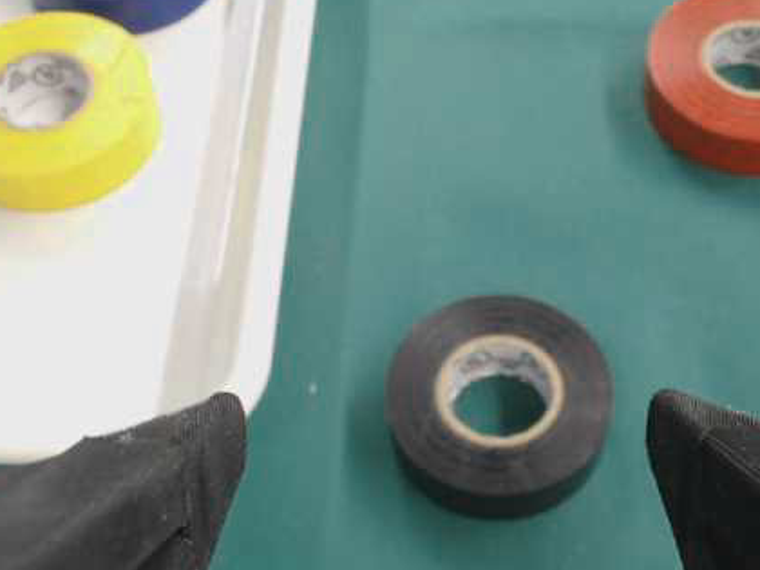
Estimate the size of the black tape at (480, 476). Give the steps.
Actual span ≈ 6.5 cm
Edges: (386, 407), (612, 407)
Span in pixels = 612 - 386 = 226 px
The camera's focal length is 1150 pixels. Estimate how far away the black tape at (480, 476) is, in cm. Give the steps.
Depth = focal length * actual span / span in pixels = 1150 * 6.5 / 226 = 33.1 cm
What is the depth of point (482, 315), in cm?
34.8
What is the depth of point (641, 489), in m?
0.339
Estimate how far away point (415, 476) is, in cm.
33.2
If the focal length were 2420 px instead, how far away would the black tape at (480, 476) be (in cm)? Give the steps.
Depth = focal length * actual span / span in pixels = 2420 * 6.5 / 226 = 69.6 cm
